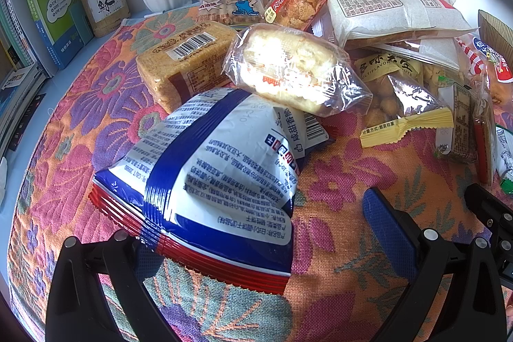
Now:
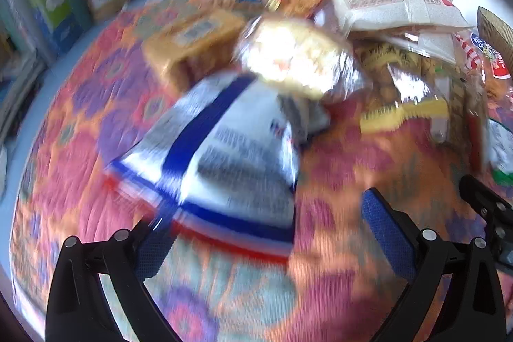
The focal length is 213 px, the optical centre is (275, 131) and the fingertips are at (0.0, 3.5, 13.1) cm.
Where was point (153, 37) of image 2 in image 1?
[149, 50]
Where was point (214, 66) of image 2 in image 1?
[209, 79]
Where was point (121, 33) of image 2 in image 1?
[119, 47]
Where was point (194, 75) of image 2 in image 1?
[188, 89]
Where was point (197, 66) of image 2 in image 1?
[192, 80]
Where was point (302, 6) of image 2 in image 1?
[299, 17]
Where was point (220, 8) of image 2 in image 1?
[216, 21]
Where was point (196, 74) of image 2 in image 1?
[191, 89]
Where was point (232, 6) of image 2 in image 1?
[229, 19]
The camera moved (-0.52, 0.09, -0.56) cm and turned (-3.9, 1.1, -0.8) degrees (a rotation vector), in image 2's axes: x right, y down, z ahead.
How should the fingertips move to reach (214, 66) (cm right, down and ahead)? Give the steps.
In image 1: (209, 79)
Lens distortion: small
With the camera's turn undone = (209, 79) rotated by (3.9, -1.1, 0.8) degrees = (204, 62)
Parallax in x = 204 - 214 = -10 px
Pixels from centre = 204 - 275 = -71 px
Depth = (focal length * move right - pixels from centre * move ahead) / parallax = (213 * (-0.52) - (-71) * (-0.56)) / (-10) = (-110.76 - 39.76) / (-10) = -150.52 / (-10) = 15.1 cm
Right of the camera ~ -4.6 cm
Down from the camera ~ -4.9 cm
From the fingertips = (right, down, depth) - fingertips = (-4.6, -4.9, 15.1) - (0.0, 3.5, 13.1) = (-4.6, -8.4, 2.0) cm
Between the fingers? no
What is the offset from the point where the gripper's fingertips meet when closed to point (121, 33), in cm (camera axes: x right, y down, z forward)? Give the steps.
In image 1: (119, 47)
Lens distortion: too large to triangulate
Estimated depth ~ 20.1 cm
Right of the camera ~ -20.2 cm
Down from the camera ~ -12.7 cm
From the fingertips = (right, down, depth) - fingertips = (-20.2, -12.7, 20.1) - (0.0, 3.5, 13.1) = (-20.2, -16.2, 7.0) cm
Between the fingers? no
